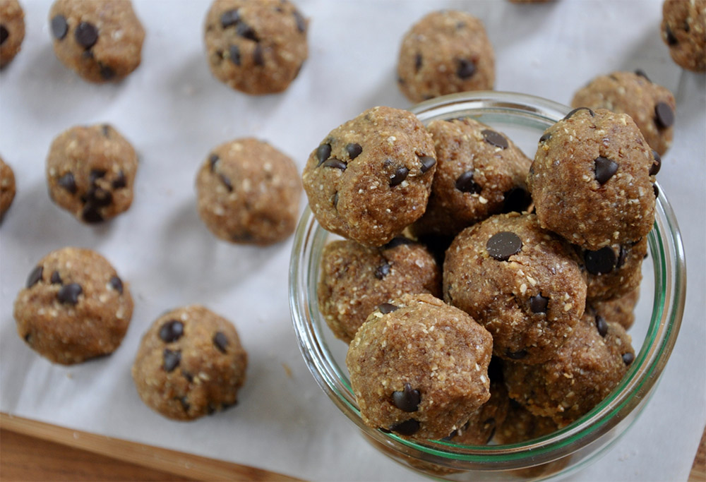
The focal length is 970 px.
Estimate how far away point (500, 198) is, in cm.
25.9
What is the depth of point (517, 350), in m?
0.245
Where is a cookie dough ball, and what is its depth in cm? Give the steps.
Position in the image: (419, 368)
Edges: (357, 400), (486, 331)
Span in the image = sqrt((486 - 357)**2 + (400 - 331)**2) = 146 px
Real span ~ 3.5 cm
Depth = focal length * real span / span in the image = 970 * 3.5 / 146 = 23.3 cm
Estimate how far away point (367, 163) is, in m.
0.246
